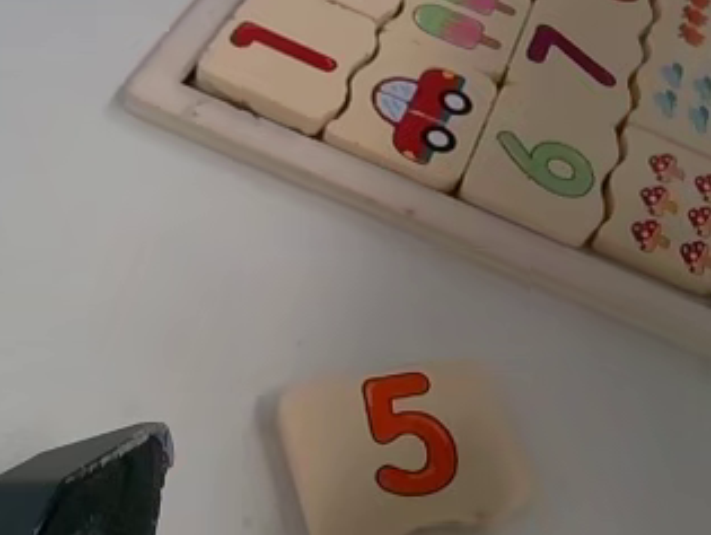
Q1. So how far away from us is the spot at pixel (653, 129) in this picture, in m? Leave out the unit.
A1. 0.197

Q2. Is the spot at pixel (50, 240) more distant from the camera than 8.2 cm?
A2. yes

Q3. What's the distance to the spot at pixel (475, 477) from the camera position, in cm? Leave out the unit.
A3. 13.6

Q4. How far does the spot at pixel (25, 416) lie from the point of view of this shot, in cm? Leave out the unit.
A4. 13.0

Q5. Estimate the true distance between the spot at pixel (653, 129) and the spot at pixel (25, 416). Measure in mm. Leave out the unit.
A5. 142

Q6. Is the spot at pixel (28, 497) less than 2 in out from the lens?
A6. no

